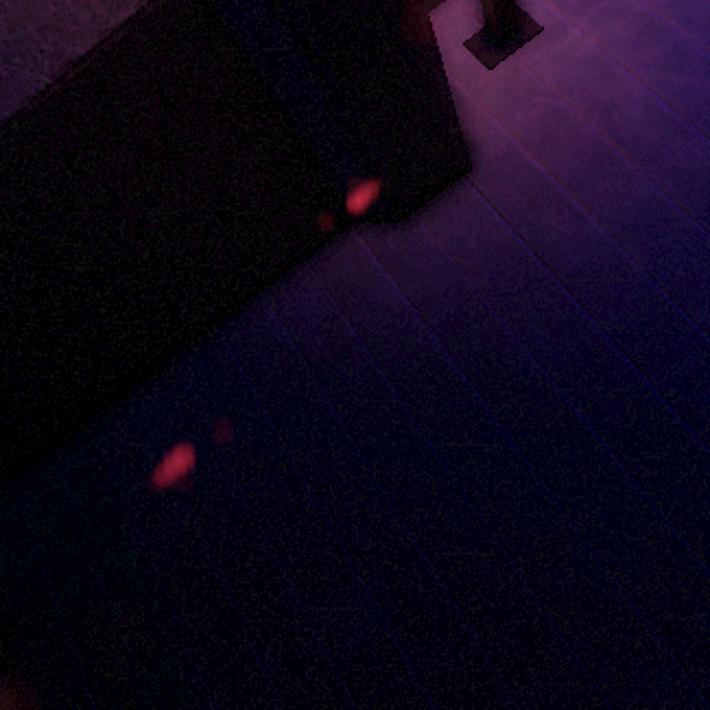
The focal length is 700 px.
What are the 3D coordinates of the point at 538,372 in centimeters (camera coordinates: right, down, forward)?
(134, 11, 540)

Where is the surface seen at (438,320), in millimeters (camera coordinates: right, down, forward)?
(641, -298, 5712)

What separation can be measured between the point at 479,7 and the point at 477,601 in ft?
16.5

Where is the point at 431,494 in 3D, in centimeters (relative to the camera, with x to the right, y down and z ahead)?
(54, 103, 539)

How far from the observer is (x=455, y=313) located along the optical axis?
5684 mm

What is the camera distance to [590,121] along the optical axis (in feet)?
18.9

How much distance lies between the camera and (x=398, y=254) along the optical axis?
19.5 feet

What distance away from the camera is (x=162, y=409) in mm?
6218

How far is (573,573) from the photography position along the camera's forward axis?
5.01 metres

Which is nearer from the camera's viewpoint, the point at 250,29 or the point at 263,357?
the point at 250,29

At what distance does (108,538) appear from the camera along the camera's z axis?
605cm

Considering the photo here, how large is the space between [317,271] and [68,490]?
9.99ft

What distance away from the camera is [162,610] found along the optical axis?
5750 mm

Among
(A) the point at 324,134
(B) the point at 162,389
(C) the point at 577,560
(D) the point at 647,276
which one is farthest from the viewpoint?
(B) the point at 162,389

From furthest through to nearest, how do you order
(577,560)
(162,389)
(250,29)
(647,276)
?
(162,389), (647,276), (577,560), (250,29)

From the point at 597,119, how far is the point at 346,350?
2751 millimetres

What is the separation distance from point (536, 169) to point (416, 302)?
1.46 m

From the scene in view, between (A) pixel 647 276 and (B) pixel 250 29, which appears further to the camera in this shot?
(A) pixel 647 276

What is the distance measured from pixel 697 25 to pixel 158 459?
5.71 meters

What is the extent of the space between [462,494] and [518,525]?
17.2 inches

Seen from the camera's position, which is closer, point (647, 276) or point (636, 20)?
point (647, 276)

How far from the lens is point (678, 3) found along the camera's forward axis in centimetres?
581

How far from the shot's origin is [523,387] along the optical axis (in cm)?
540
